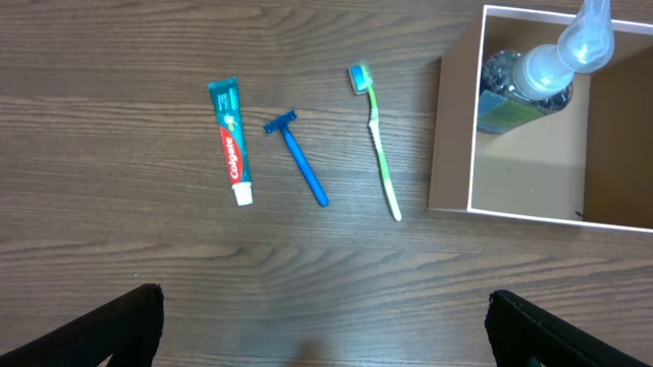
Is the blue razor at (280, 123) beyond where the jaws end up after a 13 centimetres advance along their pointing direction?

Yes

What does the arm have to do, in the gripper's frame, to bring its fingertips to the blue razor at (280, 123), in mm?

You'd move 53 millimetres to the left, 31 millimetres down and 295 millimetres forward.

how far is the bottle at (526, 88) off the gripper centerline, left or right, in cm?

It's 16.5 centimetres to the right.

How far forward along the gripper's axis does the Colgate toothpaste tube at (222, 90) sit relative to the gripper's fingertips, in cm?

31.6 centimetres ahead.

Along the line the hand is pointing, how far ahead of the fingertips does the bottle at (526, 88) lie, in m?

That'd be 0.209 metres.

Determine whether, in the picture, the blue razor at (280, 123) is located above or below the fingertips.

In the picture, the blue razor at (280, 123) is above the fingertips.

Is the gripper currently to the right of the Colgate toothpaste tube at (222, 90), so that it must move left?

Yes

